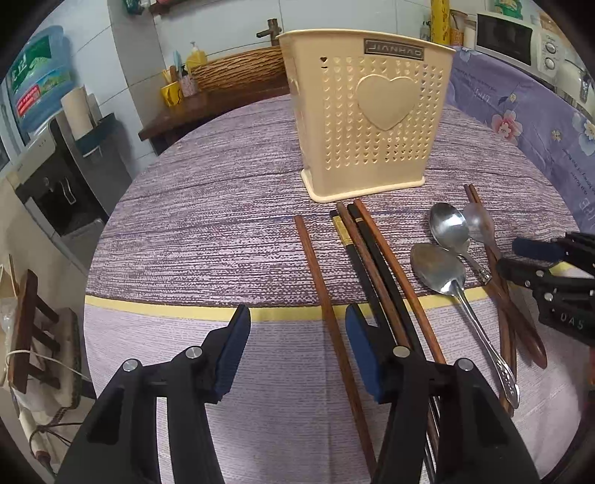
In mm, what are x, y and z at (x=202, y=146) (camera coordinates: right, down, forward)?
(-163, -174, 334)

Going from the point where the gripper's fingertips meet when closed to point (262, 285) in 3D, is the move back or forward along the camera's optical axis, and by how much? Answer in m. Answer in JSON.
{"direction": "forward", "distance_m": 0.035}

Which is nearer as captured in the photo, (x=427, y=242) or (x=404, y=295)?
(x=404, y=295)

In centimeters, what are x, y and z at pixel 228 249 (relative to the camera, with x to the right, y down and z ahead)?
(-6.1, -0.1, 19.0)

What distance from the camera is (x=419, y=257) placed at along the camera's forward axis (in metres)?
0.159

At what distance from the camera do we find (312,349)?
0.439ft

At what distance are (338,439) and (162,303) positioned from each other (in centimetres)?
16.6

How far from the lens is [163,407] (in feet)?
0.365

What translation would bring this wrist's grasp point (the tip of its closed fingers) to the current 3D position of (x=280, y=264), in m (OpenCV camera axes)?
(-0.014, -0.024, 0.045)

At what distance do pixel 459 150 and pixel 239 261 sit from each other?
1.139 ft

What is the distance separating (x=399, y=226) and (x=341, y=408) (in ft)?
0.497

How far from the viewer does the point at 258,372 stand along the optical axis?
127mm

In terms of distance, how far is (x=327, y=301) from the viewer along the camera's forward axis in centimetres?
15.1

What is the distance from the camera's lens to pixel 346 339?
136mm

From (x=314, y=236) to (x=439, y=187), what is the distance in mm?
157

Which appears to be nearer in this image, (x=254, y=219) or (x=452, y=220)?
(x=452, y=220)

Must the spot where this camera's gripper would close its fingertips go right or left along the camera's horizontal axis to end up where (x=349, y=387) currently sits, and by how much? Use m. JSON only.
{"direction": "right", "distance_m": 0.031}

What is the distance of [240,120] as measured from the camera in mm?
389

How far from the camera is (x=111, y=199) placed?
61.2 cm

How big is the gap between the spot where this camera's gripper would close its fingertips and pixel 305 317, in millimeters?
21

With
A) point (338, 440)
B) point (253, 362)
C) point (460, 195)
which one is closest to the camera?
point (338, 440)

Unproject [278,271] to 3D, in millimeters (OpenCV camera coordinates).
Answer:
(-15, 16, 172)

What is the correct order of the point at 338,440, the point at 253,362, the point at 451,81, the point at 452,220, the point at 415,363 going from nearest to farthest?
the point at 415,363, the point at 338,440, the point at 253,362, the point at 452,220, the point at 451,81

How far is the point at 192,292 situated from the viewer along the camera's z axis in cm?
16.8

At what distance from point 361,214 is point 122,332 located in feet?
0.785

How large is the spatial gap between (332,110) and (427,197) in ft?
0.441

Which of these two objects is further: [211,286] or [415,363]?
[211,286]
